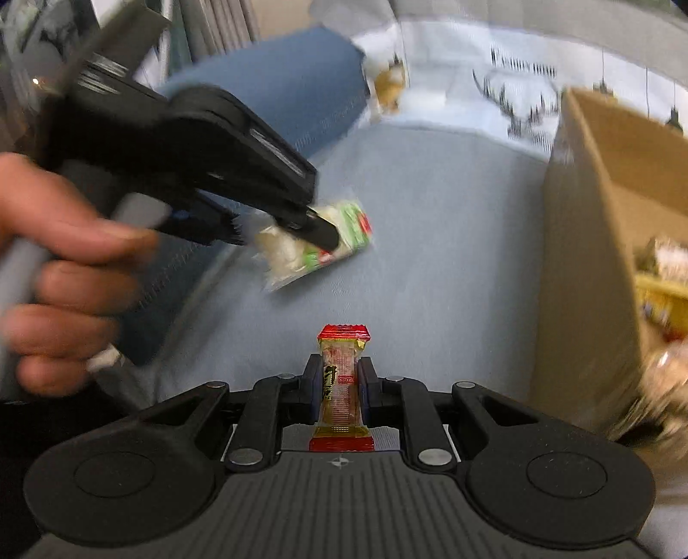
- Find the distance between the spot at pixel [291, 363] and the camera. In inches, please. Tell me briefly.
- The depth of the spot at pixel [291, 363] is 9.4 inches.
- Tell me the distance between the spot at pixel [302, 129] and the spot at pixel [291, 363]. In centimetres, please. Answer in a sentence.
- Taking depth into account, the spot at pixel [302, 129] and the spot at pixel [291, 363] are 29.3 centimetres apart.
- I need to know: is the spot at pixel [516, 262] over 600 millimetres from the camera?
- no
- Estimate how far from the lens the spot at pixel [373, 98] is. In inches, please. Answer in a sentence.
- In camera coordinates, the spot at pixel [373, 98] has a depth of 20.2 inches.
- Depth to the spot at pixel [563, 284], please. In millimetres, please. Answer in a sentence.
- The estimated depth of the spot at pixel [563, 284] from the camera is 180 millimetres.
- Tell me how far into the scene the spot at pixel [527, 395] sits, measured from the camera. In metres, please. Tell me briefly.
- The depth of the spot at pixel [527, 395] is 0.197 metres.
